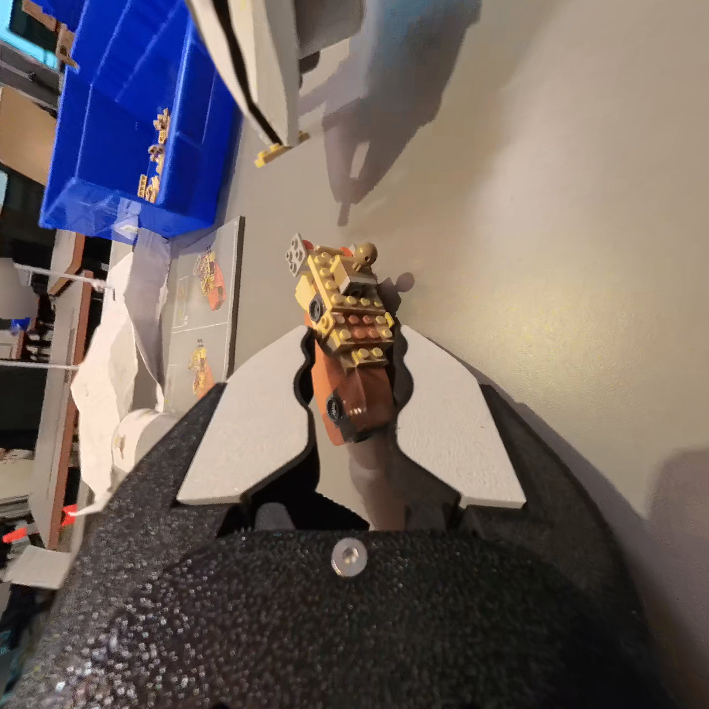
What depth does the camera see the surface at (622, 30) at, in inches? 4.1
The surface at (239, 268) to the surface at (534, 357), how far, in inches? 9.1
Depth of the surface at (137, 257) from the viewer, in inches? 13.2
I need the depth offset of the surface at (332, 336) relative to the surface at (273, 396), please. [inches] 1.6
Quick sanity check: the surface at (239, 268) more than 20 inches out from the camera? No.
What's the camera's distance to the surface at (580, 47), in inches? 4.4
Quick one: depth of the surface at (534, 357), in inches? 4.4
